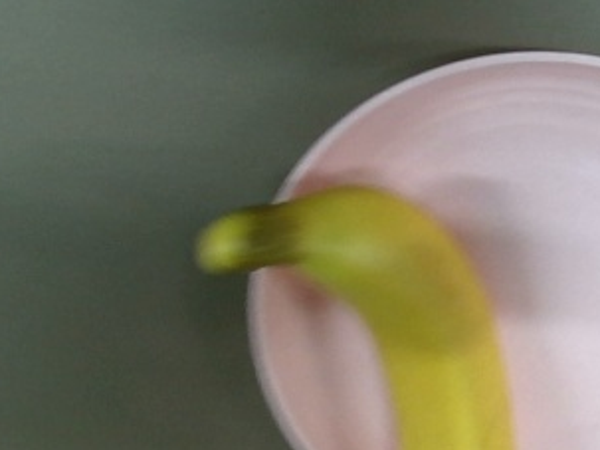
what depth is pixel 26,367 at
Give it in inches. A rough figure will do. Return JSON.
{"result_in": 14}
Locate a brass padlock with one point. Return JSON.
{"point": null}
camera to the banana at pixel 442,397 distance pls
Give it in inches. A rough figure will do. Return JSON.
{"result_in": 10}
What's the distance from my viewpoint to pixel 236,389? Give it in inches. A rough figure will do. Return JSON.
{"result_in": 13}
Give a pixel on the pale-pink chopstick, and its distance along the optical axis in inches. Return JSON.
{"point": null, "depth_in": null}
